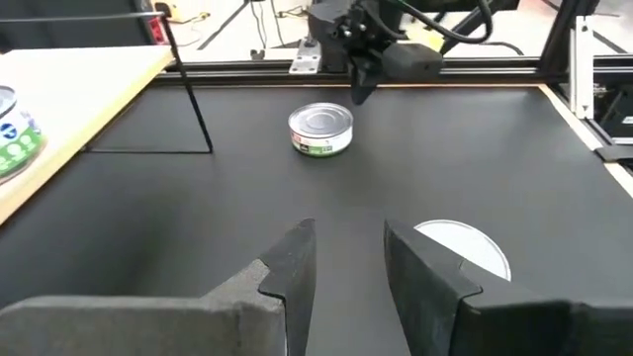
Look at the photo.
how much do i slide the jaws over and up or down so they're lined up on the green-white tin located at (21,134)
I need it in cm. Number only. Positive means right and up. -19.1, 1.6
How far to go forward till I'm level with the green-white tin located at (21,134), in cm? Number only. 9.3
